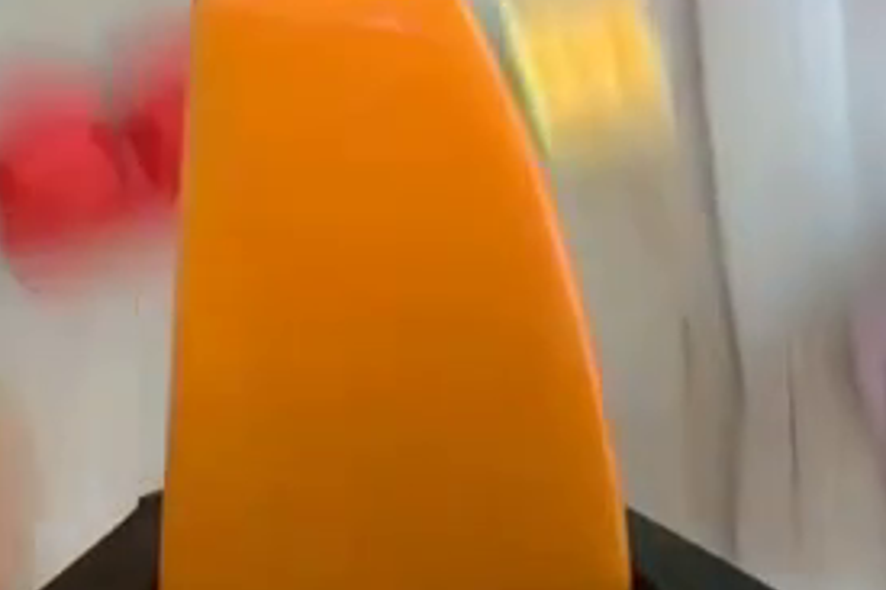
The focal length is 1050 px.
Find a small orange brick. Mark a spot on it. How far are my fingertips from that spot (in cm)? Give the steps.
Where the fingertips would meet: at (389, 550), depth: about 10.9 cm
Small orange brick: at (372, 414), depth: about 8.0 cm
Ahead = object depth - fingertip depth = 8.0 - 10.9 = -2.9 cm
Right of the fingertips: about -0.4 cm
Down from the fingertips: about -1.5 cm
Straight-line distance = sqrt(ahead^2 + right^2 + down^2) = sqrt((-2.9)^2 + (-0.4)^2 + (-1.5)^2) = 3.3 cm
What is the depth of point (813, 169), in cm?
25.8
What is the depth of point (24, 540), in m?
0.230
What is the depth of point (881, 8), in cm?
26.9
